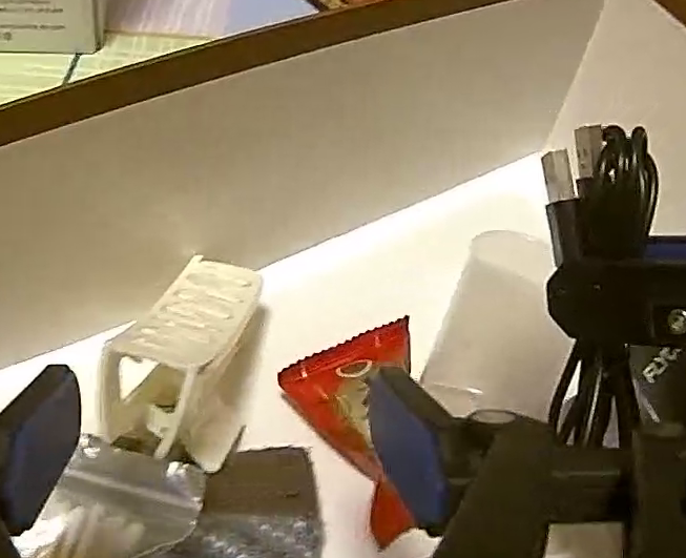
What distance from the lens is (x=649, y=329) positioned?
16.6 cm

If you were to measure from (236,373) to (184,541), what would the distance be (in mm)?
79

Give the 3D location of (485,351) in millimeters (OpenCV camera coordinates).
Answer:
(56, 29, 304)

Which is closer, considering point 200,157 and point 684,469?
point 684,469

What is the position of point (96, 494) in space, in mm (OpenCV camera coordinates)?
(-64, 59, 198)

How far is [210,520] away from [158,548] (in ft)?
0.080

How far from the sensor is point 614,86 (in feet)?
1.058

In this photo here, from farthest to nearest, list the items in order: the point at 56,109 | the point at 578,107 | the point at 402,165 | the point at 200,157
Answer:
the point at 578,107, the point at 402,165, the point at 200,157, the point at 56,109

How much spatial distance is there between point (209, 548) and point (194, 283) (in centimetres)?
9.1

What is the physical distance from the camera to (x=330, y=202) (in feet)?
0.975

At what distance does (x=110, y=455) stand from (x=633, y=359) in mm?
137

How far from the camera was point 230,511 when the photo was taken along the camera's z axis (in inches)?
8.85

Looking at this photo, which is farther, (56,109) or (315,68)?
(315,68)

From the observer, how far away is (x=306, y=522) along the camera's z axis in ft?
0.760

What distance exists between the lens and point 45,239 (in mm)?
222

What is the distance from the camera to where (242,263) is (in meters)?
0.294

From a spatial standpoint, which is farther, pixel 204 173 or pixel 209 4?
pixel 209 4

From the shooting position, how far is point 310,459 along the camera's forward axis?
247 millimetres

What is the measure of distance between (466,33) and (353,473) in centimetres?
15.8

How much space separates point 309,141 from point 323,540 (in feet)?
0.429

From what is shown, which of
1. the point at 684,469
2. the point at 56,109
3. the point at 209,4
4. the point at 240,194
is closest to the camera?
the point at 684,469

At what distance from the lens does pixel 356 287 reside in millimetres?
312

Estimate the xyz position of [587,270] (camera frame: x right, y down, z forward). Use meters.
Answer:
(0.057, -0.001, 0.176)
